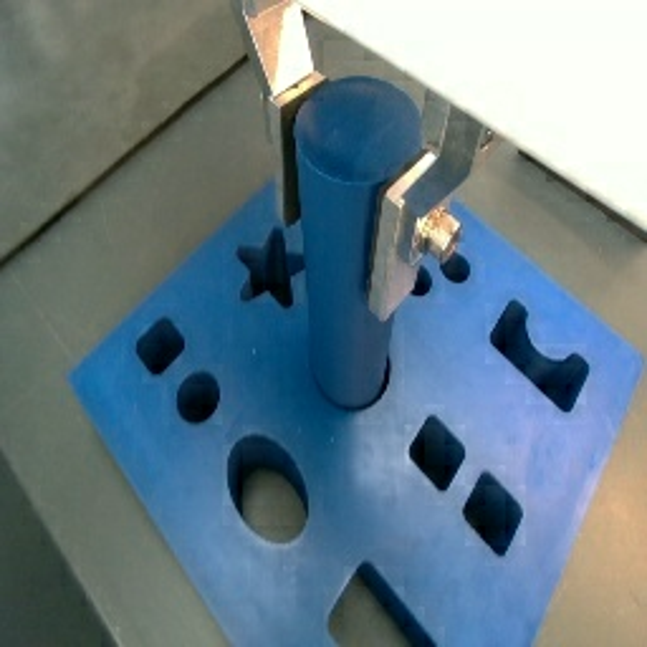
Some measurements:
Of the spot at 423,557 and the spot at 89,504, the spot at 423,557 is higher.
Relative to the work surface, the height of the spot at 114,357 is 4.9 centimetres.
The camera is 24.5 centimetres above the work surface.
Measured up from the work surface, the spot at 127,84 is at 3.1 centimetres.
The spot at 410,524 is 4.9 centimetres above the work surface.
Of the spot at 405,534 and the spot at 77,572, the spot at 77,572 is lower.
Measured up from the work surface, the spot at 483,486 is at 3.8 centimetres.
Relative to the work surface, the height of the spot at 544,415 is 4.9 centimetres.
